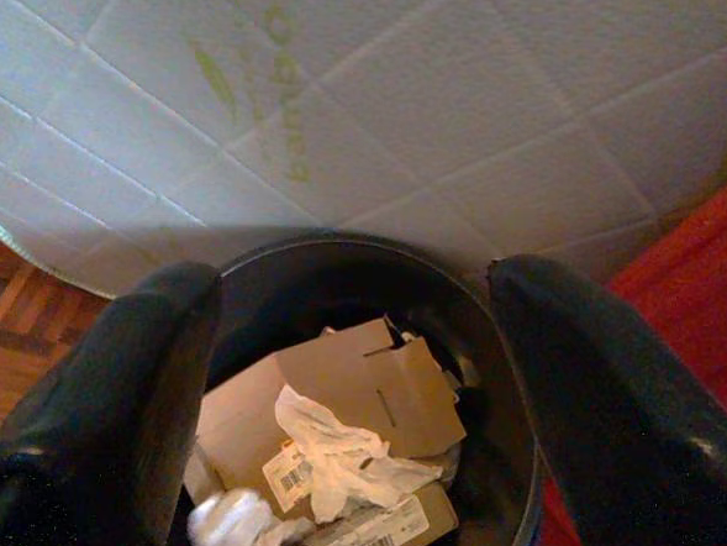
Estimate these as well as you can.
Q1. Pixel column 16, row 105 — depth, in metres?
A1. 0.366 m

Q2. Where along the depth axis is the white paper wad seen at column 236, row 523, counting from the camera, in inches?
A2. 15.3 in

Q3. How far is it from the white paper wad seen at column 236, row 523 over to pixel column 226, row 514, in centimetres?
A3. 1.0 cm

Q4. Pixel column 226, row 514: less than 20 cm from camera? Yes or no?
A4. no

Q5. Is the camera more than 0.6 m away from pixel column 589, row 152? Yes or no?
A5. no

